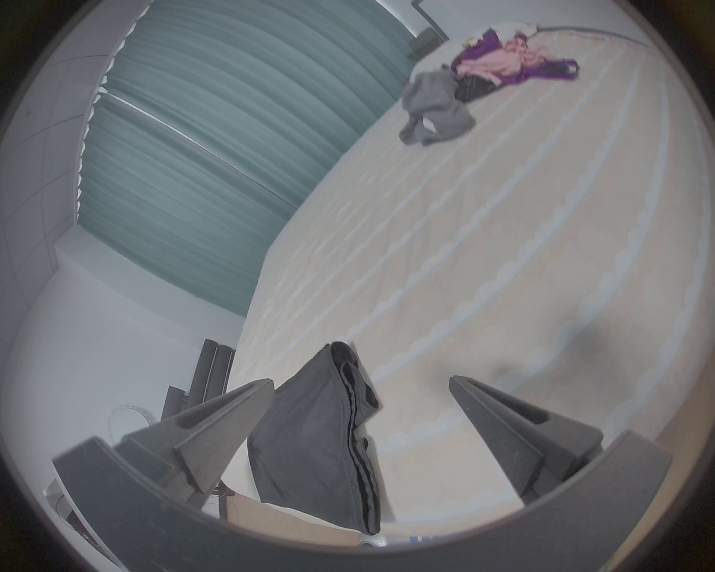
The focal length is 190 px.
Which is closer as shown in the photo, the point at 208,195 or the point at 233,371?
the point at 233,371

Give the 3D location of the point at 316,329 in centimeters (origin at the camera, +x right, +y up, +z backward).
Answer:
(-7.5, -8.0, -35.2)

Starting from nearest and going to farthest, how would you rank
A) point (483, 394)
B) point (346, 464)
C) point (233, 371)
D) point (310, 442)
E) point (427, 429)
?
point (483, 394), point (427, 429), point (346, 464), point (310, 442), point (233, 371)

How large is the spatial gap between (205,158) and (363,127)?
1268 mm

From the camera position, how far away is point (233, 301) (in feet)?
6.970

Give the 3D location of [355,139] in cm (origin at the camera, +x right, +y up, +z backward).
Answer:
(-1.6, 112.9, -126.6)

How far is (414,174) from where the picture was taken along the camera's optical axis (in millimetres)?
344

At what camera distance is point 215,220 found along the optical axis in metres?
1.459

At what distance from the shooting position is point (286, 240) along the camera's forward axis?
3.328 feet

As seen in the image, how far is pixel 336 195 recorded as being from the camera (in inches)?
27.05

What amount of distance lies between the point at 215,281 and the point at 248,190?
113.1cm

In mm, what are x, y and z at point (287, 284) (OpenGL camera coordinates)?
(-227, 8, -608)

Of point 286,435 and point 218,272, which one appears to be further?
point 218,272

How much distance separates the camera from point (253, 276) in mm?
1951

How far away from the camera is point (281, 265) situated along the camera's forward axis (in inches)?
31.64

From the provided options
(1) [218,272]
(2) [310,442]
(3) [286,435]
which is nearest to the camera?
(2) [310,442]

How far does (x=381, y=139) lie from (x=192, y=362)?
9.061ft

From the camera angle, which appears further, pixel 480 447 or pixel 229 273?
pixel 229 273

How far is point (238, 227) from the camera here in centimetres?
156.3

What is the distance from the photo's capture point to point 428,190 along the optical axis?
29.0 cm

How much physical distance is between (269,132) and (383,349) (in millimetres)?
1653

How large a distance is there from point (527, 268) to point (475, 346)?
0.281ft

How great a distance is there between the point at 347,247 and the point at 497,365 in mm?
345
